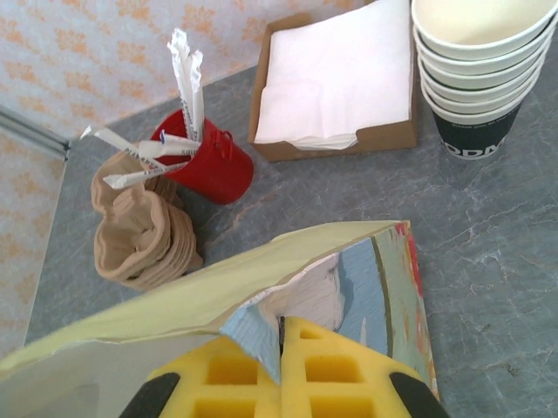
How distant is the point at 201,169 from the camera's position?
421mm

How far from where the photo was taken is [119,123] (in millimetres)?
713

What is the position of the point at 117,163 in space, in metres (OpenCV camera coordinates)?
(-0.248, -0.064, 0.508)

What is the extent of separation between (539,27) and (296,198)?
0.996ft

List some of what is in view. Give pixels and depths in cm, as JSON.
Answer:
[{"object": "napkin tray", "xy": [335, 78], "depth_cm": 44.2}]

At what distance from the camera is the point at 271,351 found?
2.81 inches

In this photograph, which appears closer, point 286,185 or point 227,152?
point 227,152

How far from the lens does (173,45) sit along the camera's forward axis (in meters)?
0.348

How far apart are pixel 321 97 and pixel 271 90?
8.0cm

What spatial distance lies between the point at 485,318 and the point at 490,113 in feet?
0.620

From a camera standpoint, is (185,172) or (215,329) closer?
(215,329)

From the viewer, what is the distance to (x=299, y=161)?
1.556ft

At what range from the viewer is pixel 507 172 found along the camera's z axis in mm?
353

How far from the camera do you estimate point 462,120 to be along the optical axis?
0.292 metres

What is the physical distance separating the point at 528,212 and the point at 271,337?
1.166ft

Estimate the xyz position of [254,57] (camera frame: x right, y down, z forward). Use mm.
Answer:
(-49, -259, 592)

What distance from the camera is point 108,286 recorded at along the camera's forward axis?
56.1cm

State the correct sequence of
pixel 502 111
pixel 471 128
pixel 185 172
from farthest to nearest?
pixel 185 172, pixel 471 128, pixel 502 111
